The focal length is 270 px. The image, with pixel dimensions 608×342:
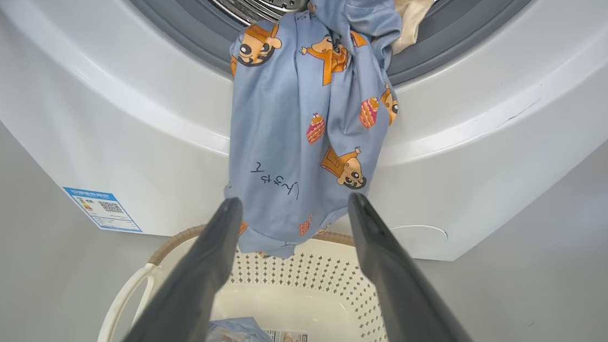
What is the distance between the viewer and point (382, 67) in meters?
0.196

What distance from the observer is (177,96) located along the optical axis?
0.231 metres

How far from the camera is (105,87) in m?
0.212

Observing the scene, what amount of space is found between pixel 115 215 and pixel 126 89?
22.8 cm

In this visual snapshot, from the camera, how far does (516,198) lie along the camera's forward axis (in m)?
0.308

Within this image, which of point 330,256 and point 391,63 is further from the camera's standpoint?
point 330,256

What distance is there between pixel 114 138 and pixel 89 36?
0.094 m

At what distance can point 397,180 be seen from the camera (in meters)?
0.286

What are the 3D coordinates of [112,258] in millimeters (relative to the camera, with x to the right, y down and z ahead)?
(-301, 138, 420)

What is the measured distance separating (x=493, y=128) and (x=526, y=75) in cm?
4.8

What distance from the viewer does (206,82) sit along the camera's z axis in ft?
0.726

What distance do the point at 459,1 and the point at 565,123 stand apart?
0.461 feet

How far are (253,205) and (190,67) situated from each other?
0.129 m

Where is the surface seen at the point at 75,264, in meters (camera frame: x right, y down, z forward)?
(-0.352, 0.144, 0.405)

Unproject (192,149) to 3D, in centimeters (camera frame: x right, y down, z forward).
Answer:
(-10.8, -2.1, 25.8)

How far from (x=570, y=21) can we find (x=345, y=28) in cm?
15.7

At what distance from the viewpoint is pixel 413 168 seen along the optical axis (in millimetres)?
269

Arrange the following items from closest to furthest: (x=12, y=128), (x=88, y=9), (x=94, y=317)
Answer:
(x=88, y=9)
(x=12, y=128)
(x=94, y=317)

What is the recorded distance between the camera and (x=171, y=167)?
281mm

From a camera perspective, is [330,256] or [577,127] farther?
[330,256]

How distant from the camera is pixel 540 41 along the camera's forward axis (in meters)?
0.182

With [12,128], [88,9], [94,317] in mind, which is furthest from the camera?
[94,317]

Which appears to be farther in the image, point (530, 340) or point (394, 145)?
point (530, 340)
